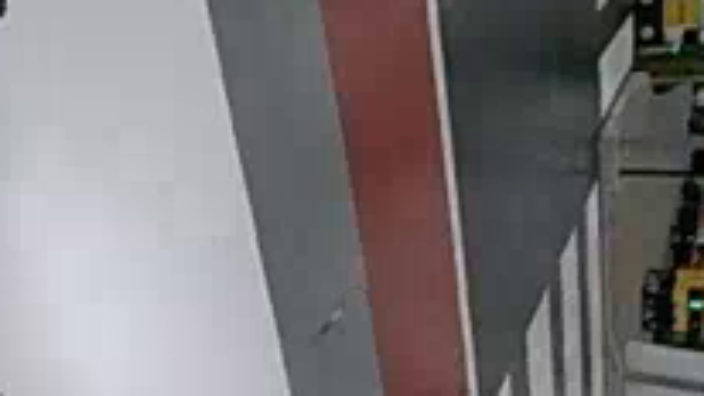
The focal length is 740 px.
Estimate how far from the lens pixel (637,349) is. Measure in feet. Tell me briefly. About 25.7 feet.
Between pixel (452,387) and pixel (138,356), what's closest to the camera? Tell me briefly. The nearer one is pixel (138,356).
Determine whether pixel (432,315) is positioned at a distance of less than 6.6 feet from the camera. (Y/N) N
Check which of pixel (353,339) and pixel (442,155) is farther from the camera. Tell me briefly. Pixel (442,155) is more distant.
Is the separation between pixel (404,315) and the camera under 17 feet? (Y/N) Y
